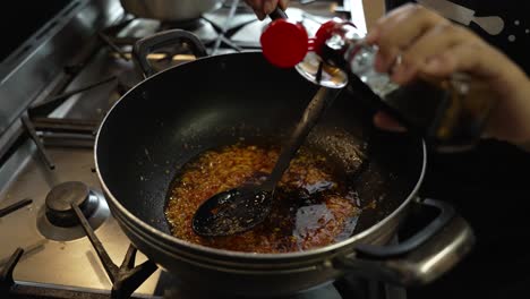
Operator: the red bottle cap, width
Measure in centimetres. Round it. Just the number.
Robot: 4
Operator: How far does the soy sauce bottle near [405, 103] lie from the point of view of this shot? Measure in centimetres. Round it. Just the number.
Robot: 48
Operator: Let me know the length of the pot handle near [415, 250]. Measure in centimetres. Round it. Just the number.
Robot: 10
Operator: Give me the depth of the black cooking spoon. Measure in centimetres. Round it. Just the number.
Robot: 67
